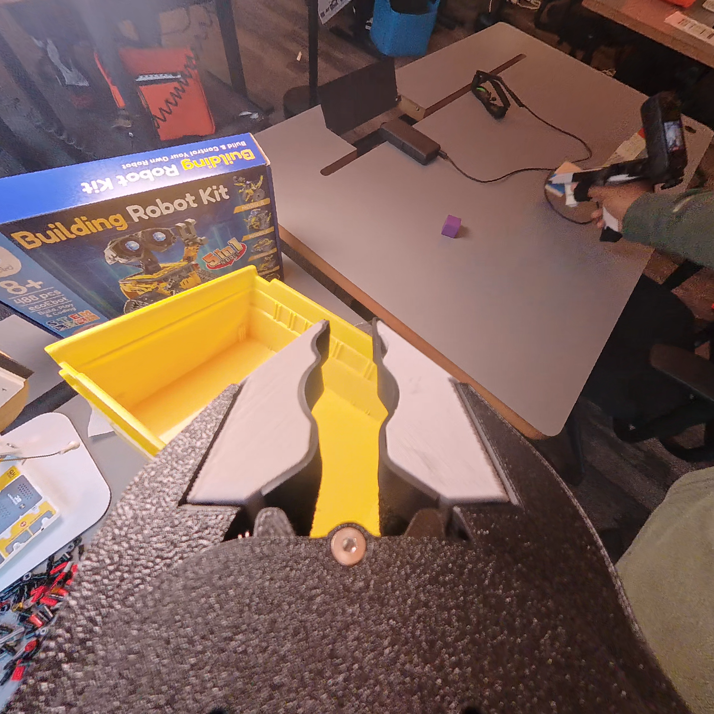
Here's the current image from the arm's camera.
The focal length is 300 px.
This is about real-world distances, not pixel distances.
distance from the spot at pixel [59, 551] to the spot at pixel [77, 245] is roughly 34.9 cm
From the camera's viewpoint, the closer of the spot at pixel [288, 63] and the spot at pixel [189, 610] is the spot at pixel [189, 610].
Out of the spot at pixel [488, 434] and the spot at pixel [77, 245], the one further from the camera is the spot at pixel [77, 245].
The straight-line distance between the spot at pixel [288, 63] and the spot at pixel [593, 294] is 271.2 cm.
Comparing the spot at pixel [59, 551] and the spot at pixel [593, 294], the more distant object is the spot at pixel [593, 294].
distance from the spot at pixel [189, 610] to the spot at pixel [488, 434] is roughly 7.1 cm
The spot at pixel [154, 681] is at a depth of 3.8 cm.
